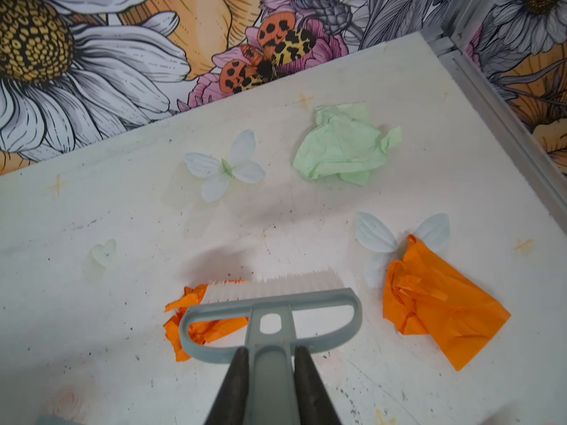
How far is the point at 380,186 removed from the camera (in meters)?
0.303

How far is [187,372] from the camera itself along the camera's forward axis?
0.240 m

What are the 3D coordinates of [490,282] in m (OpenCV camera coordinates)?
(0.216, 0.069, 0.258)

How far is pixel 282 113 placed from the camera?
0.351m

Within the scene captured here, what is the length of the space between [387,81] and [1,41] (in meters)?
0.454

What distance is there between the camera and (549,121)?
0.345 m

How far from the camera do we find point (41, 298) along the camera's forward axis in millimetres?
276

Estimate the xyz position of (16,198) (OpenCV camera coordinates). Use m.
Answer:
(-0.391, -0.020, 0.330)

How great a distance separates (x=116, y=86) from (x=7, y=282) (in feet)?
0.913

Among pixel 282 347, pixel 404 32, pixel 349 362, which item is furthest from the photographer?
pixel 404 32

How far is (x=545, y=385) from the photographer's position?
224 millimetres

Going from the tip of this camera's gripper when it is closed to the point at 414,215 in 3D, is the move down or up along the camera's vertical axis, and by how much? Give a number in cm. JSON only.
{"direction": "up", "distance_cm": 5.1}

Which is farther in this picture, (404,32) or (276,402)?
(404,32)

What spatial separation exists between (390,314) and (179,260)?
24.0 centimetres

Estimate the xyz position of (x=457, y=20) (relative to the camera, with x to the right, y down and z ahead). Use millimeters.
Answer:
(266, -276, 397)

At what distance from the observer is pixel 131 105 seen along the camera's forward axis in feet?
1.137

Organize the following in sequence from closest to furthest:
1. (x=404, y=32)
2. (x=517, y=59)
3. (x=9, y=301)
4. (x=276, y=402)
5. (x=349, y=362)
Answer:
1. (x=276, y=402)
2. (x=349, y=362)
3. (x=9, y=301)
4. (x=517, y=59)
5. (x=404, y=32)

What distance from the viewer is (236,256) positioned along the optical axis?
28.1 cm

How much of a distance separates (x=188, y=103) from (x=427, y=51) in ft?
1.201

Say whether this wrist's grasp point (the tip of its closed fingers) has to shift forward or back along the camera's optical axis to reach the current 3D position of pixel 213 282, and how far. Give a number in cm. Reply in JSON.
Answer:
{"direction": "forward", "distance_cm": 18.0}

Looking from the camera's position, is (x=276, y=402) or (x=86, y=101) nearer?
(x=276, y=402)

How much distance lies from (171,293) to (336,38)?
41.0 centimetres

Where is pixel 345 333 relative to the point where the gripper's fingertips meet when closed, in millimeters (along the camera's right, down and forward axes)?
(37, 4, 31)

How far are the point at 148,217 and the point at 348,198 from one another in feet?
0.849

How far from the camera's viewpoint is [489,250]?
0.269m

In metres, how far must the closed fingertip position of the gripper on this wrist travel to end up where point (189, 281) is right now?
0.212

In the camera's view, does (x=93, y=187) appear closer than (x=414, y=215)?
No
